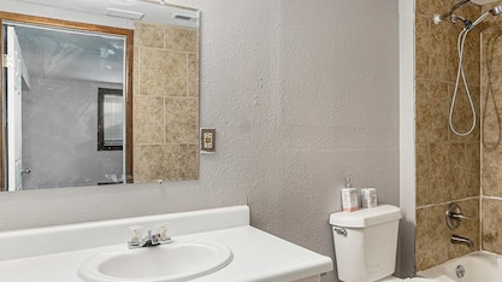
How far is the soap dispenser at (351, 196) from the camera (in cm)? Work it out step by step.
Opposite edges: (349, 177), (349, 212)
True size ≈ 19.6 cm
Size in pixels = 212 - 177 = 35 px
Focal length ≈ 370 px
Depth = focal length * true size / size in pixels = 370 * 19.6 / 35 = 207.2 cm
